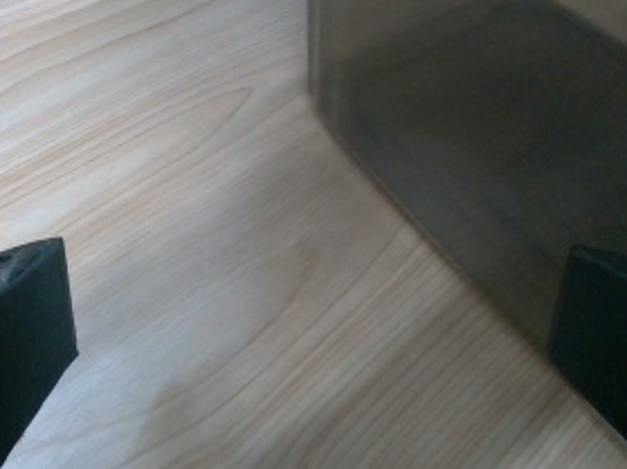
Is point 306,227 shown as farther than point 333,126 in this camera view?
No

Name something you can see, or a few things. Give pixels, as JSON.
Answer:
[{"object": "tinted wall", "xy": [520, 142]}]

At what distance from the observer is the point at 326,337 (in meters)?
0.134

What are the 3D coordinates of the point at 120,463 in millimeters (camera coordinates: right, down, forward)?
(-47, 56, 113)

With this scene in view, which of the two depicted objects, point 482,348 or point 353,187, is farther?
point 353,187

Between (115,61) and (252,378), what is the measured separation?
5.05 inches

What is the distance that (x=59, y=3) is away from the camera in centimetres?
19.0

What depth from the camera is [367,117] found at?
0.174m

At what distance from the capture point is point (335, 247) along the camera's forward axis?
0.148 meters

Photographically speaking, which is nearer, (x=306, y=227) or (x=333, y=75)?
(x=306, y=227)

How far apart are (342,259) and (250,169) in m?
0.043

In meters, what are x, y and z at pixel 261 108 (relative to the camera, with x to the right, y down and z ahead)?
(-0.019, -0.044, 0.172)

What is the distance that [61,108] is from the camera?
6.44 inches

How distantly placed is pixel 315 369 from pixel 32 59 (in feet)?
0.503

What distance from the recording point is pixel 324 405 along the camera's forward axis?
0.126 metres

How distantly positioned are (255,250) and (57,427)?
0.070 metres

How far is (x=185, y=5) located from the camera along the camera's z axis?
0.195 meters

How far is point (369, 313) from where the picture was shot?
139 mm
